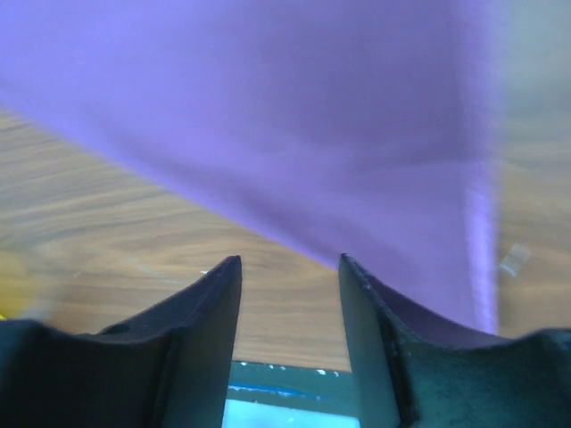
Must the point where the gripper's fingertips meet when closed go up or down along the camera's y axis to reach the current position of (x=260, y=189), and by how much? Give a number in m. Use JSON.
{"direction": "up", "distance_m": 0.035}

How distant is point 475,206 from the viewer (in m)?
0.180

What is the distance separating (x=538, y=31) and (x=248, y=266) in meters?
0.211

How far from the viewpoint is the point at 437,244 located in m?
0.203

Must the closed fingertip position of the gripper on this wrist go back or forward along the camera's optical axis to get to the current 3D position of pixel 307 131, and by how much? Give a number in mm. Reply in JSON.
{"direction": "forward", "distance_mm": 23}

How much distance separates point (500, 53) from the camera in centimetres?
13.0

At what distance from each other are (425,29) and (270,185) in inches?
4.22

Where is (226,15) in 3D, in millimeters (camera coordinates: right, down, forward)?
(-27, -84, 143)

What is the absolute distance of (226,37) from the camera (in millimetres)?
149

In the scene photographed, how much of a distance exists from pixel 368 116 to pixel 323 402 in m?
0.371

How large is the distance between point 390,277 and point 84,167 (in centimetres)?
21.4

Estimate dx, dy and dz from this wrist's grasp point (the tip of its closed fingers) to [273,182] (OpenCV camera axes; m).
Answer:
(-0.009, -0.039, 0.050)

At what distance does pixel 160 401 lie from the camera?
63mm

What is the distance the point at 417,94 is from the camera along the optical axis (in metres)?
0.148

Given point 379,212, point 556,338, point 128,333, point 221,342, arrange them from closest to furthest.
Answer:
point 556,338 < point 128,333 < point 221,342 < point 379,212

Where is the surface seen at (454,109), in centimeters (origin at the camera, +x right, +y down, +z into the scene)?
(6.9, -4.7, 14.9)

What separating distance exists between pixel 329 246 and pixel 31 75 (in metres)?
0.192

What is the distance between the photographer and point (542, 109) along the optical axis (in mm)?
141

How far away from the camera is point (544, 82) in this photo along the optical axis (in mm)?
134

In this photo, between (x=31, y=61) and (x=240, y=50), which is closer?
(x=240, y=50)

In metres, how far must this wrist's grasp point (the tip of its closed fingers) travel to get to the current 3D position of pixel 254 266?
0.117

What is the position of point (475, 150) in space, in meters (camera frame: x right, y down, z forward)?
(0.083, -0.032, 0.159)

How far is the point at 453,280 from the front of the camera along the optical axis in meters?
0.218

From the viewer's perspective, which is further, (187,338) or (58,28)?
(58,28)

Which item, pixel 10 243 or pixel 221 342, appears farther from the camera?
pixel 10 243

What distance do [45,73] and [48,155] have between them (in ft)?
0.214

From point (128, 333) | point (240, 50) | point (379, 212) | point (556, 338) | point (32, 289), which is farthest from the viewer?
point (32, 289)
